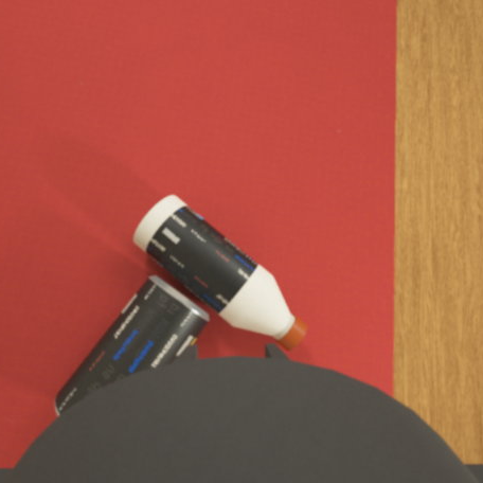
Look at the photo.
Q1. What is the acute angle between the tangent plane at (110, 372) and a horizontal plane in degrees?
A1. 11 deg

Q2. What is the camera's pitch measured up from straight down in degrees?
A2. 16 deg

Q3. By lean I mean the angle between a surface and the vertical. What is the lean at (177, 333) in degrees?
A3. 59 deg

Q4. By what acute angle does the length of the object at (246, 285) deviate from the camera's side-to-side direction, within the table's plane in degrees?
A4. 39 deg

